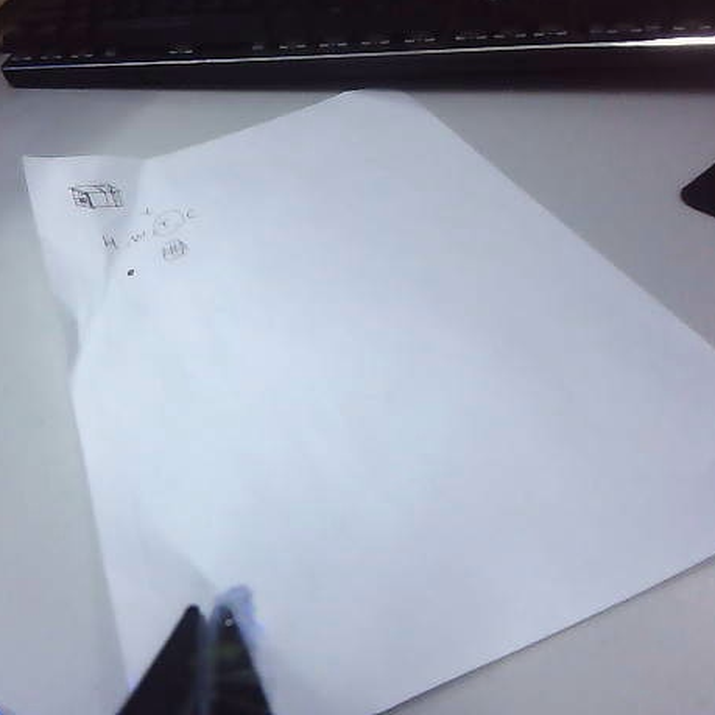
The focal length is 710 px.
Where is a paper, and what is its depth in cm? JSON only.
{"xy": [377, 402], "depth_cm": 24.5}
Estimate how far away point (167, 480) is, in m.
0.236
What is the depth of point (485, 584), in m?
0.196
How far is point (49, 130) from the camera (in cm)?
42.5
